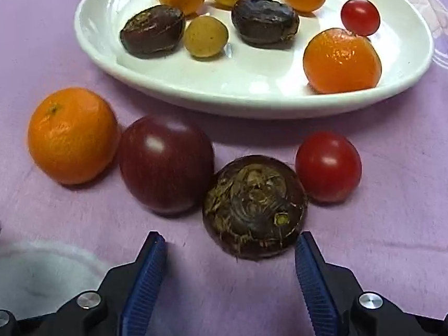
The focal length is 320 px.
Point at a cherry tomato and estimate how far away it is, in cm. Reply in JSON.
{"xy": [360, 16], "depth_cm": 20.3}
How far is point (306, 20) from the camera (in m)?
0.230
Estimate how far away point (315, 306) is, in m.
0.089
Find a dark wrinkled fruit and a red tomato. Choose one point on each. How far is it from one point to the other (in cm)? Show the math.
Dark wrinkled fruit: pixel (256, 202), depth ≈ 12.0 cm
Red tomato: pixel (329, 166), depth ≈ 12.6 cm
Difference in the image plane ≈ 3.3 cm
Depth difference = 12.6 - 12.0 = 0.6 cm
Total distance = √(difference in the image plane² + depth difference²) = √(3.3² + 0.6²) = 3.4 cm
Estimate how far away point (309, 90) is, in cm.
17.6
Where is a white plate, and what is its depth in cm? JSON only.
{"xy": [251, 81], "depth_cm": 18.1}
